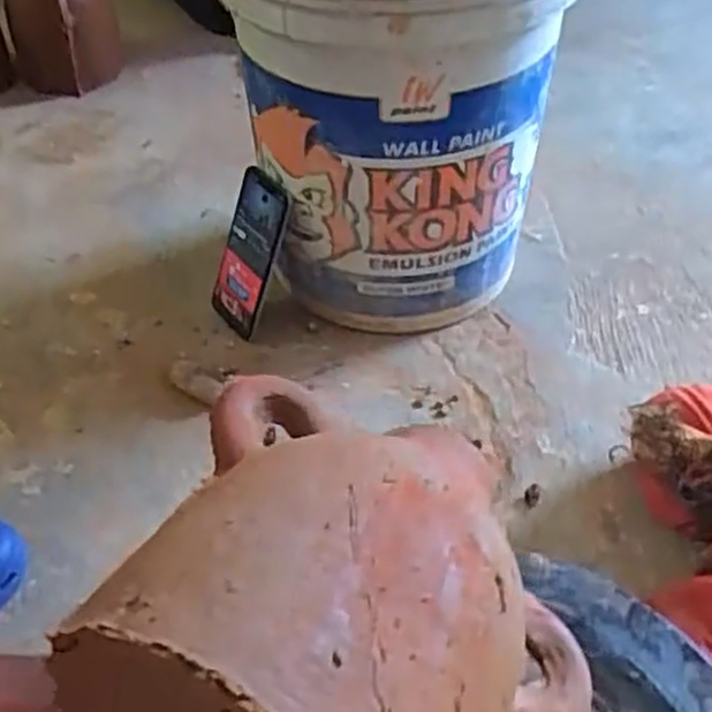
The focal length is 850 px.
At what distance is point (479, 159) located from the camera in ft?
2.39

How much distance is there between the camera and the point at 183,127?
44.35 inches

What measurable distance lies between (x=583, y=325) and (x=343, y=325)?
244 mm

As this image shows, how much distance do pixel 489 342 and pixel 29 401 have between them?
453mm

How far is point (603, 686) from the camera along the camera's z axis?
514 mm

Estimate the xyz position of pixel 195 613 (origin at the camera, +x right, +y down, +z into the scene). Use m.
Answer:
(-0.052, 0.083, 0.272)

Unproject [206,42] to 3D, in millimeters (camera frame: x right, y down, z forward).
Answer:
(-233, -489, 1313)

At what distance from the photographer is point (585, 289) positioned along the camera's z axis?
0.90 meters

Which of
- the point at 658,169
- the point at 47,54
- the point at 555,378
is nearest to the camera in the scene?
the point at 555,378

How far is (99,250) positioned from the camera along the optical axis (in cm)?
97.8

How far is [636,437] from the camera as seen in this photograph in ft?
2.30

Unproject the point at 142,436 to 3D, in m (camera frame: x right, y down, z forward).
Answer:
(-0.193, 0.072, 0.762)

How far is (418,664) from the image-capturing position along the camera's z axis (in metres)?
0.28

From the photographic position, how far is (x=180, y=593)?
281mm

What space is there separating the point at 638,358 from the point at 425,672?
614 millimetres

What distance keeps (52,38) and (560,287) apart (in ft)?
2.67

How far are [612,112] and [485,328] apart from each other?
0.46m

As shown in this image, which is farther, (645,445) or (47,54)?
(47,54)

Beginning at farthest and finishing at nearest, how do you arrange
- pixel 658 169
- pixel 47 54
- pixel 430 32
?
pixel 47 54 > pixel 658 169 > pixel 430 32

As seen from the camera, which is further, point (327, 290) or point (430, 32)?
point (327, 290)

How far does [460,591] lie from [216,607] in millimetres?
88

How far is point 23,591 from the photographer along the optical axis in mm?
656

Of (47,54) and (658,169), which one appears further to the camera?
(47,54)
